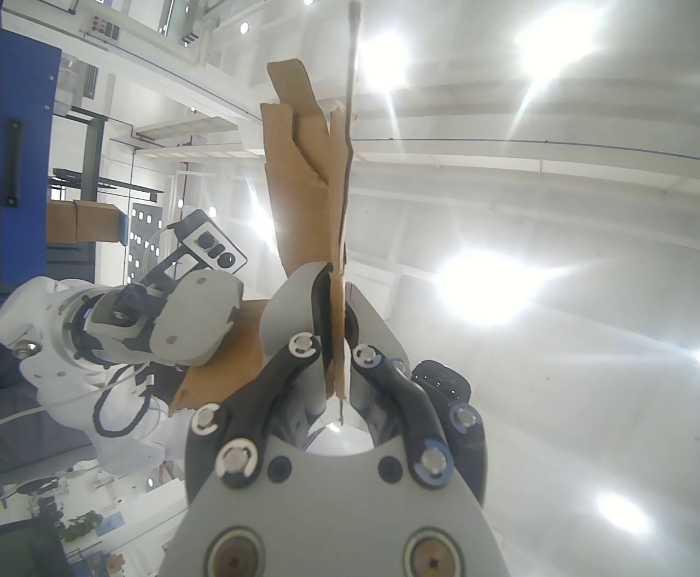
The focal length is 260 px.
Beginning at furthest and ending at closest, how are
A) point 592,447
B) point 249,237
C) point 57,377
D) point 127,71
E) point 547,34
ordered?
point 249,237 > point 127,71 > point 592,447 > point 547,34 > point 57,377

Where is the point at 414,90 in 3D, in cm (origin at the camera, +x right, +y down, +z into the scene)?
(130.4, -347.4, 445.6)

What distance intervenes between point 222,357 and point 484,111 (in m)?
5.371

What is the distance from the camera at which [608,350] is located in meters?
3.445

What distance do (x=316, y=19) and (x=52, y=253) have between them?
5593 millimetres

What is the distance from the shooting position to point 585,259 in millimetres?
3862

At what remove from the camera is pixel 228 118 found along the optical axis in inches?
214.17

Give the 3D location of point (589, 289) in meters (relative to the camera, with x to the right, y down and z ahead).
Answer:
(3.828, 0.023, 3.824)

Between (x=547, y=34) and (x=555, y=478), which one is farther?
(x=555, y=478)

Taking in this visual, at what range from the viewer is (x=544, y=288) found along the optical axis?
4.304 meters

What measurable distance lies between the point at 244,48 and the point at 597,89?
237.29 inches

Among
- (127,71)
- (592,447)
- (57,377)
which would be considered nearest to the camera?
(57,377)

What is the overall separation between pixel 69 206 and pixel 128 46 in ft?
19.897

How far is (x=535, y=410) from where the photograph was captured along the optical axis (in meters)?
4.140

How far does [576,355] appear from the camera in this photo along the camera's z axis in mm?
3787

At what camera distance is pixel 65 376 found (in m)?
0.223

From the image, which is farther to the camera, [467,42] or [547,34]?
[467,42]

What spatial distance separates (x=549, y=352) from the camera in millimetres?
4078

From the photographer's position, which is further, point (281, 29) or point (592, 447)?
point (281, 29)

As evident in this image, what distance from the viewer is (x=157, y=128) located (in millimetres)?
6095

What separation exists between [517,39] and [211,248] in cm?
493.2

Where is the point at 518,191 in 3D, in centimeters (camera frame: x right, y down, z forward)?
(303.5, -164.6, 432.8)

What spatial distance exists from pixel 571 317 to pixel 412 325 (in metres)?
2.694
